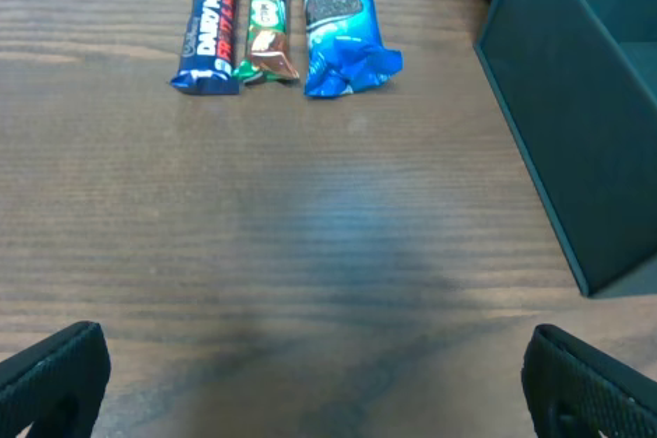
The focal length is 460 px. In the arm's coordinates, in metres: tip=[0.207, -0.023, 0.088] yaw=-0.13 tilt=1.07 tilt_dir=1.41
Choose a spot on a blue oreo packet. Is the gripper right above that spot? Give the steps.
Blue oreo packet: pixel (354, 65)
Going straight down, the gripper lands at: (296, 419)
Error right in the image ≈ 0.027 m
Error up in the image ≈ 0.175 m
Image right, in the arm's axes = (cos(yaw), sin(yaw)) = (cos(-0.13), sin(-0.13)) = (0.992, -0.130)
Image up, in the arm's axes = (-sin(yaw), cos(yaw)) = (0.130, 0.992)
Move = error right × image right + error up × image up = 0.027 × (0.992, -0.130) + 0.175 × (0.130, 0.992) = (0.050, 0.170) m
New position = tip + move = (0.207, -0.023) + (0.050, 0.170) = (0.257, 0.147) m
Distance to move = √(0.050² + 0.170²) = 0.177 m
Lined up (within 0.02 m)? 0.177 ≥ 0.02, so no
